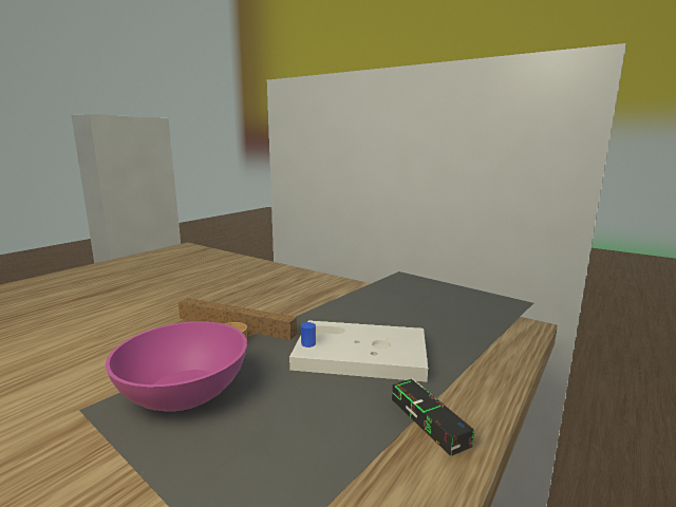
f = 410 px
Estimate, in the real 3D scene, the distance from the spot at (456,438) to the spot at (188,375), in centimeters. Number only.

25.9

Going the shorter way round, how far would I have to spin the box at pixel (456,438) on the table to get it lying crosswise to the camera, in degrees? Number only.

63

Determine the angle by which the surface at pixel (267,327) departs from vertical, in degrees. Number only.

0

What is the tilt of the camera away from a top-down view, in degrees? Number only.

75

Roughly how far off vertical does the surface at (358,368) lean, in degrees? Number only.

1

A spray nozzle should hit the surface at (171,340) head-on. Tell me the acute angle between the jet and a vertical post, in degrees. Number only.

67

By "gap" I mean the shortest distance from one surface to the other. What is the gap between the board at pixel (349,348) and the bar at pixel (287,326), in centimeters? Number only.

1.3

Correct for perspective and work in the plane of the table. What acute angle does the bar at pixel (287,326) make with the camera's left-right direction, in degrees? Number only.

21

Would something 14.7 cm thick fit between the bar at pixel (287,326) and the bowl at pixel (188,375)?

no

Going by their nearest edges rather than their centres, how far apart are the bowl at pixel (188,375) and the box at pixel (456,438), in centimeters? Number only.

13.7

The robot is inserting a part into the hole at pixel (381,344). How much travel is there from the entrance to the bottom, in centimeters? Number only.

0.5

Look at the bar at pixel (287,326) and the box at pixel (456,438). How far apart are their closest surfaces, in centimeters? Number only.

15.9

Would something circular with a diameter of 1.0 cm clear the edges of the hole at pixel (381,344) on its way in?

yes

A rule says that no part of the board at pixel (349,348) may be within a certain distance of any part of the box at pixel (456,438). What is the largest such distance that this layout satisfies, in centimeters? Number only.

2.4

